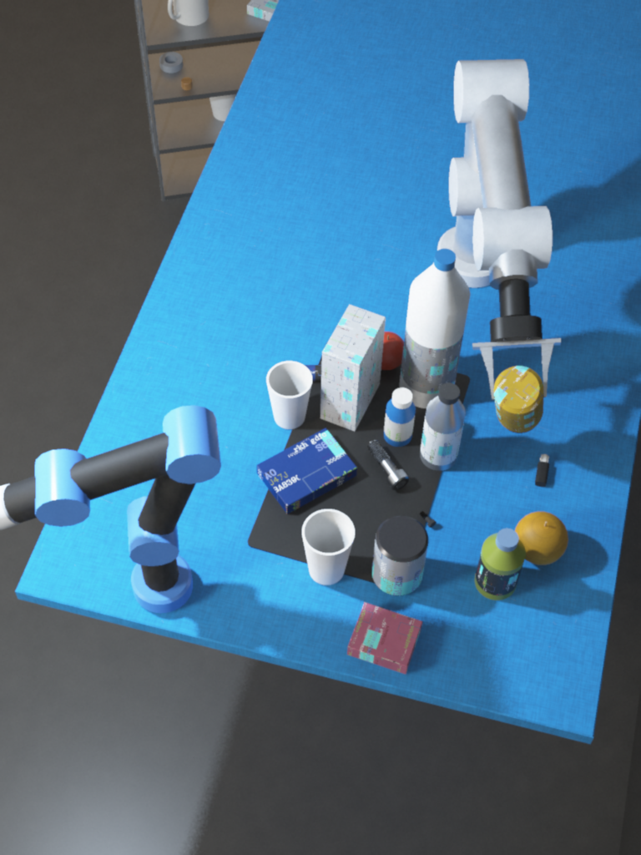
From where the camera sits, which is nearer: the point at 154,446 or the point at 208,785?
the point at 154,446

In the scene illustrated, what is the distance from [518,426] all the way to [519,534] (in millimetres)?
157

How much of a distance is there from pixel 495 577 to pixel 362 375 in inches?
14.23

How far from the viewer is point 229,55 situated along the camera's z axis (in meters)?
3.295

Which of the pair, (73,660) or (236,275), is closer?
(236,275)

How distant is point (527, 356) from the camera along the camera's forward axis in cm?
210.1

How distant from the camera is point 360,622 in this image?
1.794 m

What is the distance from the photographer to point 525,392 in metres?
1.771

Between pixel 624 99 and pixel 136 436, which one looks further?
pixel 624 99

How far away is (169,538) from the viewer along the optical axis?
1.681 metres

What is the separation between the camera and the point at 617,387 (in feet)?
6.785

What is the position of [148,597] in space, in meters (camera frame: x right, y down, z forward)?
(-0.242, 0.240, 1.802)

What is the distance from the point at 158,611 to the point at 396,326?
64.2cm

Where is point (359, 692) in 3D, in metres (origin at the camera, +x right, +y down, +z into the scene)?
(0.082, 0.559, 2.688)

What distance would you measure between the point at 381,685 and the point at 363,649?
2.30 inches

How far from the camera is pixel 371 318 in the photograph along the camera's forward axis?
1.914 meters

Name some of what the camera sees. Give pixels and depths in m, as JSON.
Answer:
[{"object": "bottle", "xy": [442, 429], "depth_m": 1.876}]

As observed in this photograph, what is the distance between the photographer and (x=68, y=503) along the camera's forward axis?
5.028 feet
